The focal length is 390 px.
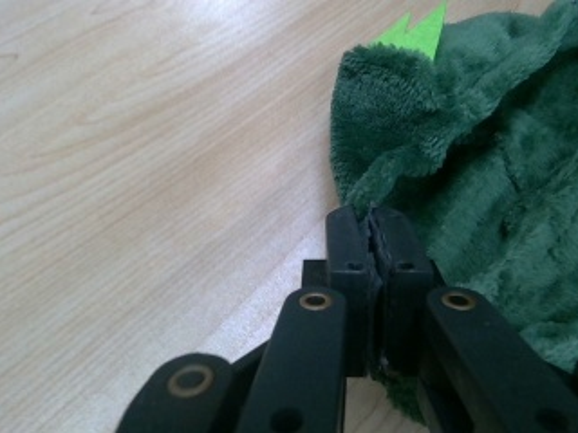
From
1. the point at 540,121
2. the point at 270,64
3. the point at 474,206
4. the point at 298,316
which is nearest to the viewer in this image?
the point at 298,316

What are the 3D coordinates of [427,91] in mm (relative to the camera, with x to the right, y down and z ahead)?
(35, -31, 95)

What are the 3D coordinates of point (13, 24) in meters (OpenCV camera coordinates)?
(-0.126, -0.088, 0.191)

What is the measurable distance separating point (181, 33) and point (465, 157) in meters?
0.140

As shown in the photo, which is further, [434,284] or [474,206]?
[474,206]

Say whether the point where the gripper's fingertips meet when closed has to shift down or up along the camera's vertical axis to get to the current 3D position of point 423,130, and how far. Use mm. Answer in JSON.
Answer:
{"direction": "up", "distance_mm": 30}

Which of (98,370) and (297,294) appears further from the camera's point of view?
(98,370)

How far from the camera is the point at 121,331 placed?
0.138 m

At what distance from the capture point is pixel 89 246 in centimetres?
14.9

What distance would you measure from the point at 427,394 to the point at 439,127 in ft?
0.206

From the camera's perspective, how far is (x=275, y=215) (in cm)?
15.2

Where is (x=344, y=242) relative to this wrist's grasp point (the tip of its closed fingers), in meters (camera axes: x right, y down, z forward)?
(-0.007, -0.002, -0.025)

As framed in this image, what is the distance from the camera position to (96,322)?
5.47 inches

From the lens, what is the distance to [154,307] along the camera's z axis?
140 mm

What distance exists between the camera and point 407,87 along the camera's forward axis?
0.097 m

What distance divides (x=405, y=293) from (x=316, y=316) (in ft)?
0.064

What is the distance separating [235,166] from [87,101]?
71 mm

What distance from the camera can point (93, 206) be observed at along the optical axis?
155 millimetres

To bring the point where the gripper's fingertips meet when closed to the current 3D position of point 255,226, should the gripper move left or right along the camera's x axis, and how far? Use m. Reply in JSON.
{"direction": "left", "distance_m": 0.032}

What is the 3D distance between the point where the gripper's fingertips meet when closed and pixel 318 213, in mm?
41

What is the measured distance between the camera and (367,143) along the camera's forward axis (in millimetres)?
113

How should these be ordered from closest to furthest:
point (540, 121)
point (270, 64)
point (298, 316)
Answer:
point (298, 316), point (540, 121), point (270, 64)

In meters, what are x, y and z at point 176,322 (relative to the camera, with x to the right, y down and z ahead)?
(-0.038, 0.036, 0.138)

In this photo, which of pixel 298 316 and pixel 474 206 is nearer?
pixel 298 316

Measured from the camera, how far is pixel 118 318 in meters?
0.139

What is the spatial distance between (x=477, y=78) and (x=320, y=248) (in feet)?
0.252

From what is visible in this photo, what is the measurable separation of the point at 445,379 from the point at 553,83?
135mm
